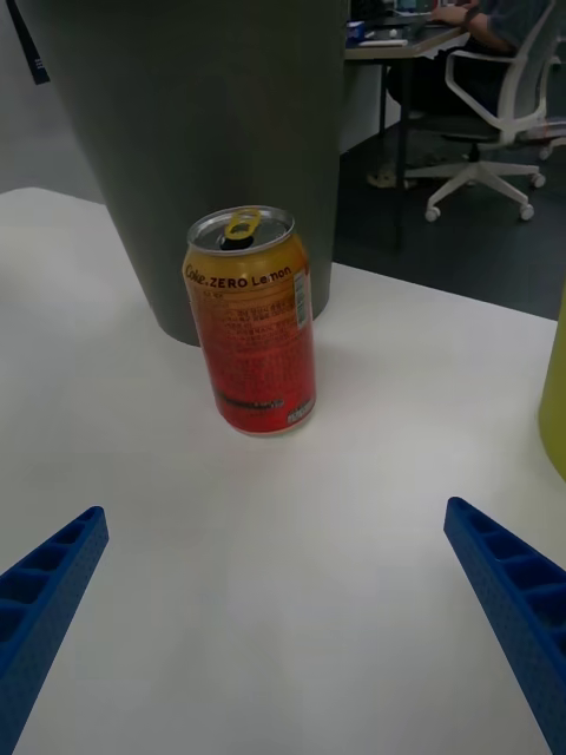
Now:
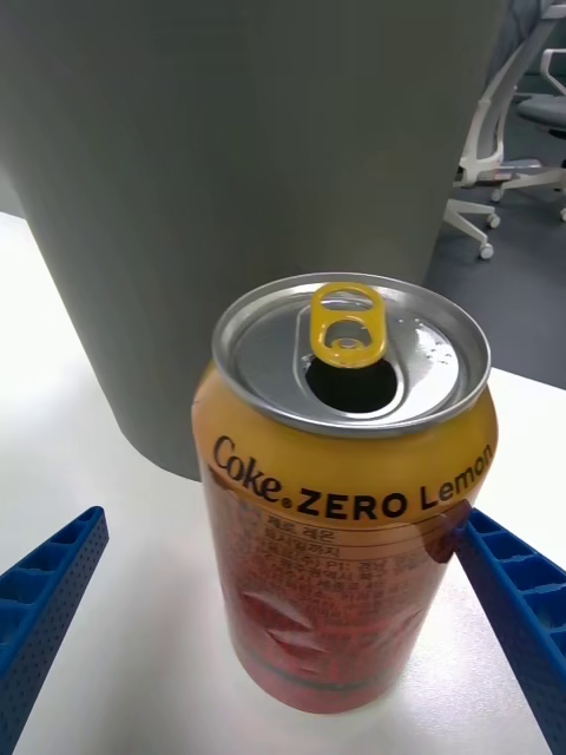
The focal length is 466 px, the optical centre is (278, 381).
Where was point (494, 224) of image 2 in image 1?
[539, 184]
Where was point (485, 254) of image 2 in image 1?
[525, 215]
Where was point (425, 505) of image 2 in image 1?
[254, 284]
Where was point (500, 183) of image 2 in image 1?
[549, 141]
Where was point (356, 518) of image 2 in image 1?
[229, 287]
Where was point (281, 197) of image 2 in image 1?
[223, 170]
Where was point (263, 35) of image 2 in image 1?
[201, 98]
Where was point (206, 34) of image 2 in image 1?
[176, 100]
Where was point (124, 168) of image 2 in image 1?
[146, 161]
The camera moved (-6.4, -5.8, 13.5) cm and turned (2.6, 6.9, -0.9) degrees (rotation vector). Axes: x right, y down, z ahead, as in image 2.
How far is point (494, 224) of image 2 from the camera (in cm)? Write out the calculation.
Match in image 1: (539, 184)
Lens distortion: small
With the camera's turn undone = (539, 184) rotated by (-2.6, -6.9, 0.9) degrees = (469, 222)
Shift in x = 469 - 494 = -25 px
Pixels from centre = 469 - 278 = 191 px
Depth = (focal length × move right - pixels from centre × move ahead) / shift = (466 × (-6.4) - 191 × 13.5) / (-25) = (-2982.4 - 2578.5) / (-25) = -5560.9 / (-25) = 222.4 cm
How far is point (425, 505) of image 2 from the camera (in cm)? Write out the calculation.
Match in image 1: (254, 284)
Lens distortion: small
With the camera's turn undone = (254, 284) rotated by (-2.6, -6.9, 0.9) degrees = (199, 304)
Shift in x = 199 - 425 = -226 px
Pixels from centre = 199 - 278 = -79 px
Depth = (focal length × move right - pixels from centre × move ahead) / shift = (466 × (-6.4) - (-79) × 13.5) / (-226) = (-2982.4 - (-1066.5)) / (-226) = -1915.9 / (-226) = 8.5 cm
